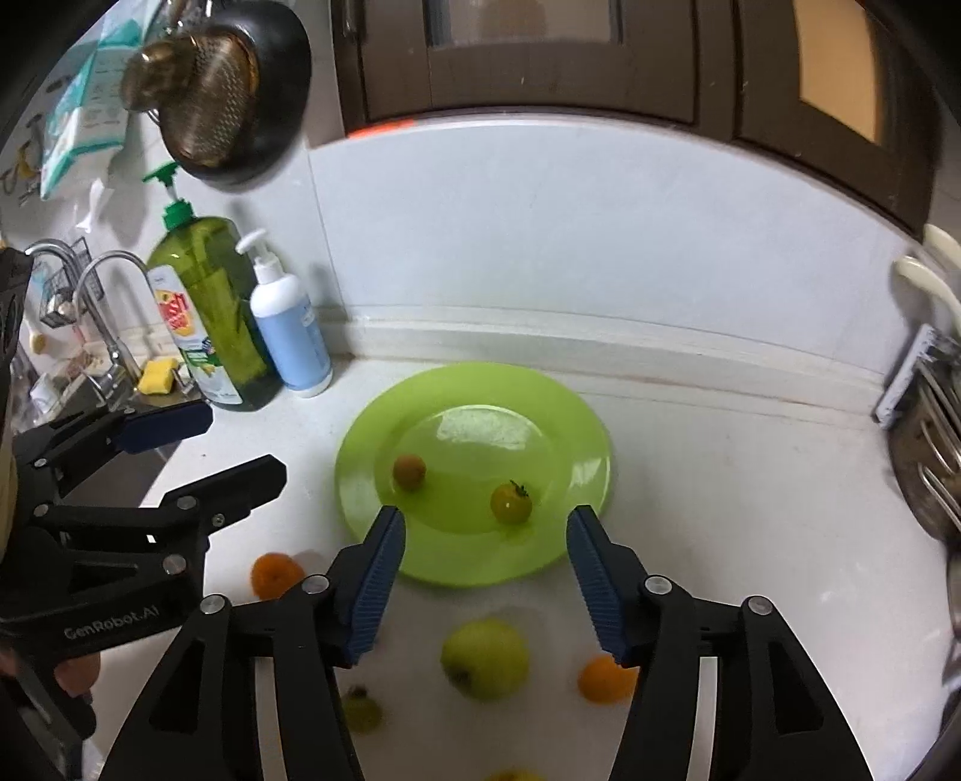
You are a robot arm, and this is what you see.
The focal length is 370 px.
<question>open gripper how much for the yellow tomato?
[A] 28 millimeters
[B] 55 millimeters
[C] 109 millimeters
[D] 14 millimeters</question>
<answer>A</answer>
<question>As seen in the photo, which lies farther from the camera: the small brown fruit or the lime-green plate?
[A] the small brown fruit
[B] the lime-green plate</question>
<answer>A</answer>
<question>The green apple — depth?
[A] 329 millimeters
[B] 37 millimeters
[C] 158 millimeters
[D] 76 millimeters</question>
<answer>C</answer>
